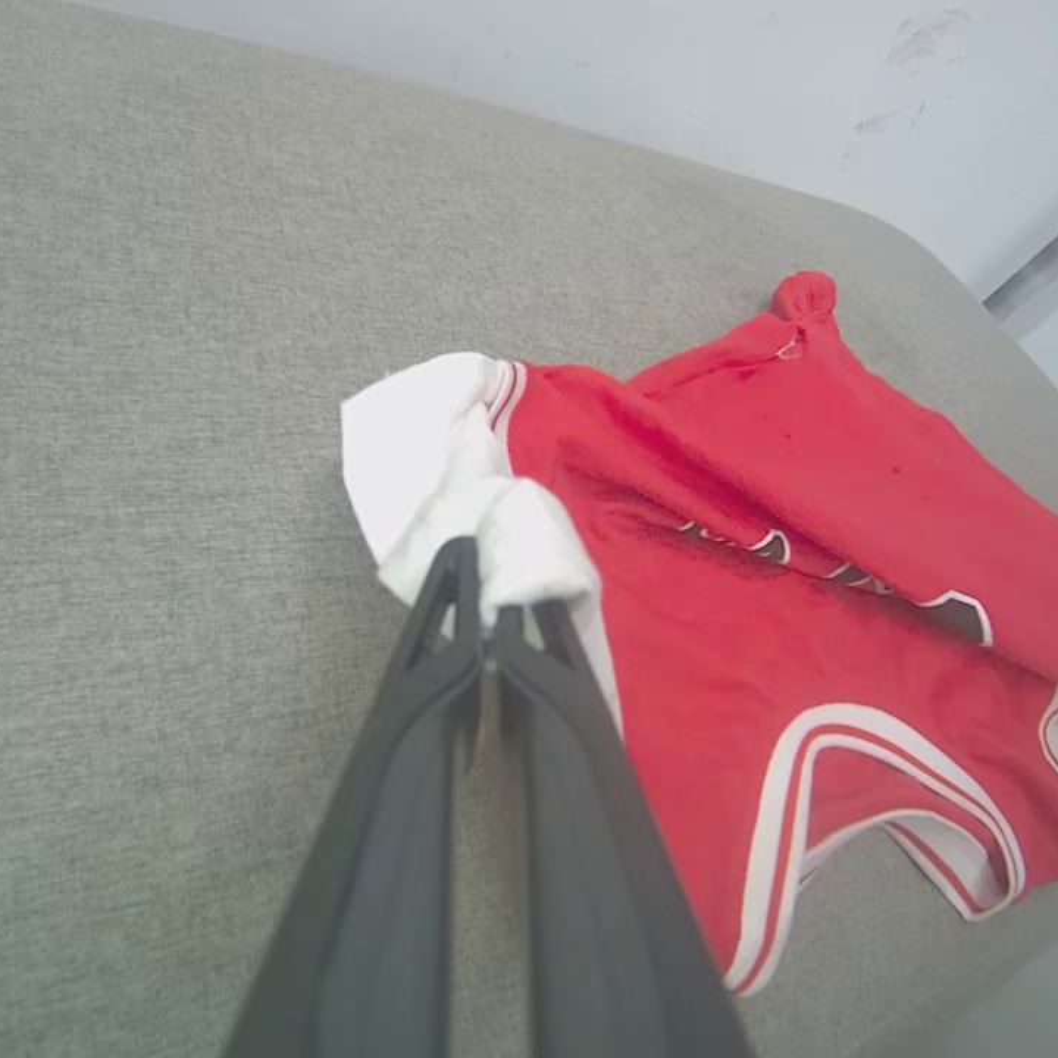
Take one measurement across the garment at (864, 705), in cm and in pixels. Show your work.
Physical size ≈ 25.9 cm
Endpoints: (577, 366), (1023, 893)
Size in pixels = √((1023 - 577)² + (893 - 366)²) = 690 px
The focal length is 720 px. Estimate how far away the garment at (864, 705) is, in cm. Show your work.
Depth = focal length · physical size / size in pixels = 720 · 25.9 / 690 = 27.0 cm
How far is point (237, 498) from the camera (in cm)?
20.4
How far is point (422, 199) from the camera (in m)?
0.325
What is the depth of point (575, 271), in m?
0.338
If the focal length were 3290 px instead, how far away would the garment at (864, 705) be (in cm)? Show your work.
Depth = focal length · physical size / size in pixels = 3290 · 25.9 / 690 = 123.5 cm
